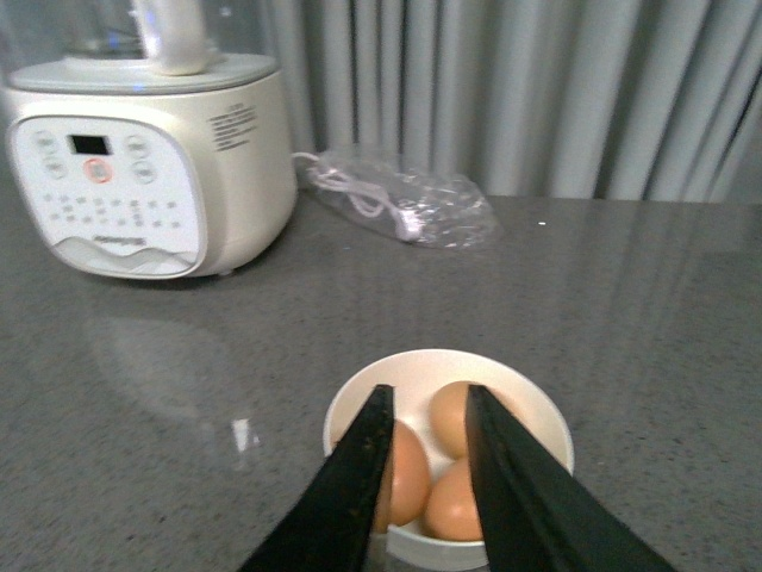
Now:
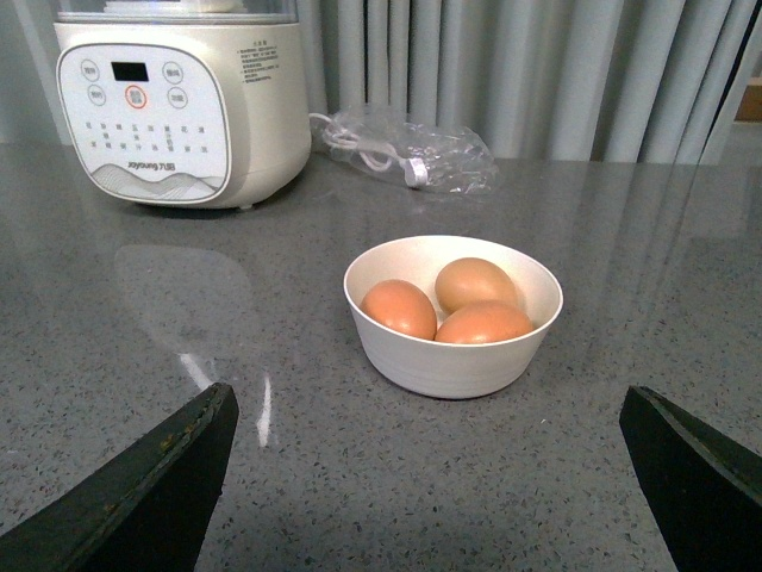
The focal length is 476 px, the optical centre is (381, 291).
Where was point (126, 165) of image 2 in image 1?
[91, 238]
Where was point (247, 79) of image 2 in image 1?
[221, 147]
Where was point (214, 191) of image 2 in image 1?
[189, 266]
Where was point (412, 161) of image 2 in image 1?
[405, 214]
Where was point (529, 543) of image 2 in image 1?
out of view
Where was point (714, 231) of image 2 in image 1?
[727, 301]
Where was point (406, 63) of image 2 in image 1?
[398, 98]
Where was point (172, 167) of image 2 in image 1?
[141, 242]
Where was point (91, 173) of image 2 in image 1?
[53, 245]
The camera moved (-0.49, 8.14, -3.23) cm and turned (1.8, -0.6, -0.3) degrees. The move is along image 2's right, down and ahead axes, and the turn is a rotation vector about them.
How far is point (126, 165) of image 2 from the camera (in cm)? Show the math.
Same point in image 1: (91, 238)
Lens distortion: small
With the camera's turn undone = (91, 238) rotated by (-1.8, 0.6, 0.3) degrees = (99, 252)
Disparity in y = 252 - 165 = 87 px
Pixels from centre = 252 - 291 = -39 px
Depth = (focal length · move down - pixels from centre · move ahead) / disparity = (476 · 8.14 - (-39) · (-3.23)) / 87 = (3874.64 - 125.97) / 87 = 3748.67 / 87 = 43.1 cm
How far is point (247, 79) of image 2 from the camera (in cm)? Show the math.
Same point in image 1: (221, 147)
Lens distortion: small
With the camera's turn undone = (221, 147) rotated by (-1.8, 0.6, 0.3) degrees = (229, 163)
Disparity in y = 163 - 79 = 84 px
Pixels from centre = 163 - 291 = -128 px
Depth = (focal length · move down - pixels from centre · move ahead) / disparity = (476 · 8.14 - (-128) · (-3.23)) / 84 = (3874.64 - 413.44) / 84 = 3461.2 / 84 = 41.2 cm
